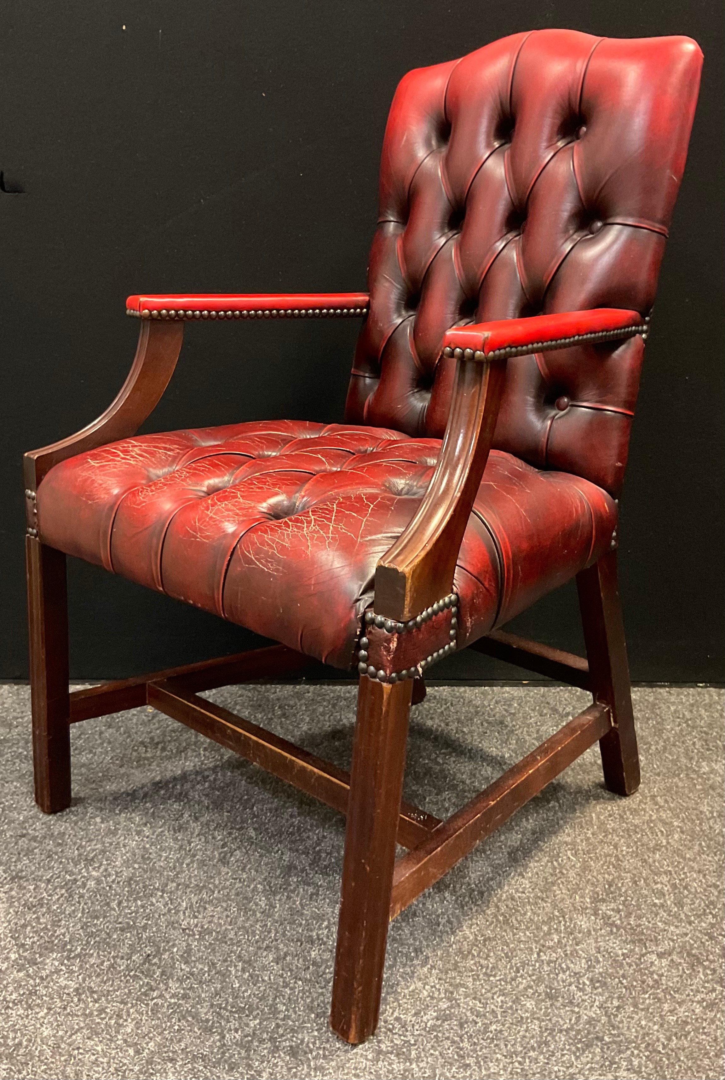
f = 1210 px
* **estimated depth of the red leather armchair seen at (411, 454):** 1.38m
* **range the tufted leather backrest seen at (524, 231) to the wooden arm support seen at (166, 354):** 0.47m
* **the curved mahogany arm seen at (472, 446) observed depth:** 1.14m
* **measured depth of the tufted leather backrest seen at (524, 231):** 1.49m
